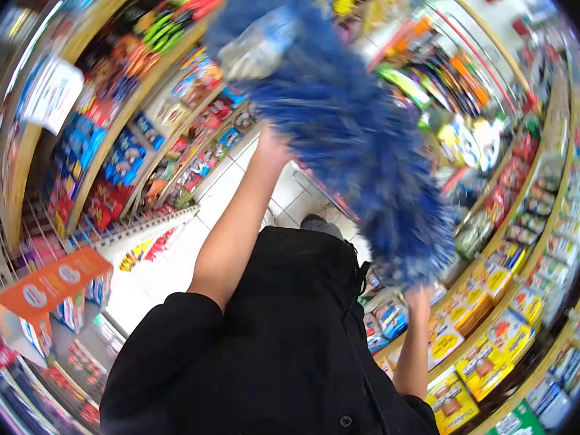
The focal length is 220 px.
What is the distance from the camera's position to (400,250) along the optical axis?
255 mm

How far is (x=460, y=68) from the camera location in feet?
1.08

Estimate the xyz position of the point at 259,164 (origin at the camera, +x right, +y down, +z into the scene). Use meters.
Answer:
(-0.045, -0.079, 0.325)

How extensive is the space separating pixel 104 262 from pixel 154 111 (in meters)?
0.48

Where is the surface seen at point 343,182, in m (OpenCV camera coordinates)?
(0.052, -0.034, 0.212)

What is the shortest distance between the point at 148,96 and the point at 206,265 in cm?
65.1

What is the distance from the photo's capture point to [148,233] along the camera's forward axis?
2.416 feet

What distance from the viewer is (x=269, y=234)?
43.0cm

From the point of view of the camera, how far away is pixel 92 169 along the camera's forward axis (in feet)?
1.17

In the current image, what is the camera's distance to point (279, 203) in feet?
4.11

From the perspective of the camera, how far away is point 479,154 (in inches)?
14.75

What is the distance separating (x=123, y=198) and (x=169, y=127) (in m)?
0.27

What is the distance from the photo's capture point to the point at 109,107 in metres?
0.30

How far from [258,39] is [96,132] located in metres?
0.44

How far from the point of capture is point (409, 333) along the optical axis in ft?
1.10

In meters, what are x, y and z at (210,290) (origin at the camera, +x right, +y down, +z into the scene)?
(-0.111, 0.102, 0.289)
